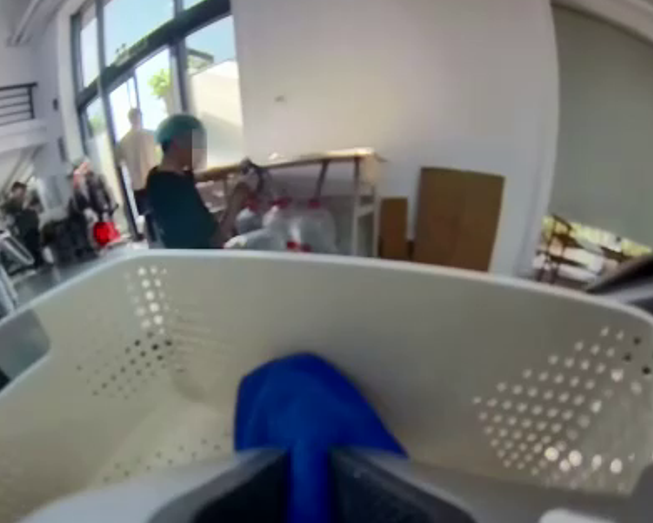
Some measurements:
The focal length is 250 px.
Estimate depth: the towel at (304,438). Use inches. 3
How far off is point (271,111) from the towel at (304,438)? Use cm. 232
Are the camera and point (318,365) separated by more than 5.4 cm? yes
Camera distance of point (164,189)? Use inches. 38
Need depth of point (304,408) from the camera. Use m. 0.10
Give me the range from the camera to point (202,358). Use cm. 17
